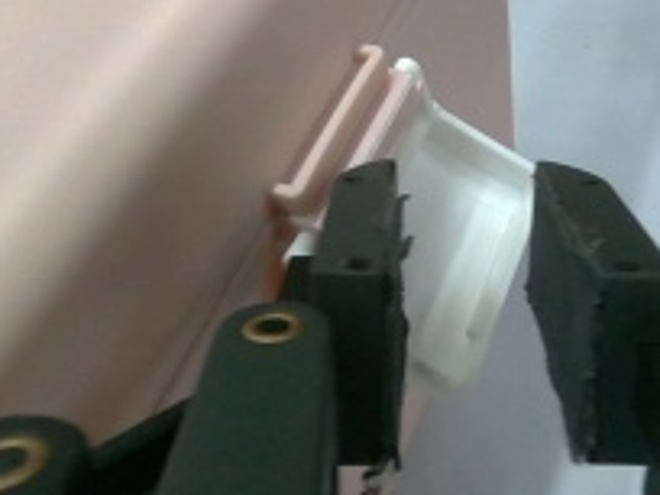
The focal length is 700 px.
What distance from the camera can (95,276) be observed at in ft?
0.259

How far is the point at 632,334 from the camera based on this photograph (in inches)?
2.94

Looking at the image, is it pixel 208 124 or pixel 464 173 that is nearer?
pixel 208 124

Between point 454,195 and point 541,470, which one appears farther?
point 541,470

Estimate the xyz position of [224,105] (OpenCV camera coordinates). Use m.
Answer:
(-0.014, -0.020, 0.099)

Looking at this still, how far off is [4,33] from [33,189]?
0.025 m

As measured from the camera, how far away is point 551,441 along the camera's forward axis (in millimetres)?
196

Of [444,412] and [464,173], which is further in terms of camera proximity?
[444,412]

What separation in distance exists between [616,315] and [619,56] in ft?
0.760

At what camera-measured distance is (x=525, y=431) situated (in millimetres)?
200

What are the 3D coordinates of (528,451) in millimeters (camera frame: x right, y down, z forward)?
(57, 59, 197)

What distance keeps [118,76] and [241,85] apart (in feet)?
0.056

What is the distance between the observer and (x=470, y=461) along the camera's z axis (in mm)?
200

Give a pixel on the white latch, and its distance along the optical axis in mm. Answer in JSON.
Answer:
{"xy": [464, 250], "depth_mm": 119}

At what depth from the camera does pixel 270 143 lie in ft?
0.315

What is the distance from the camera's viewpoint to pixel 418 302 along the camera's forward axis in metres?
0.112

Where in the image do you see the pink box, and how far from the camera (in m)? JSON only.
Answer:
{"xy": [27, 169], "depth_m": 0.083}

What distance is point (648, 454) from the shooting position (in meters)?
0.076

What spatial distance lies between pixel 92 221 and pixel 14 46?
2.8 centimetres
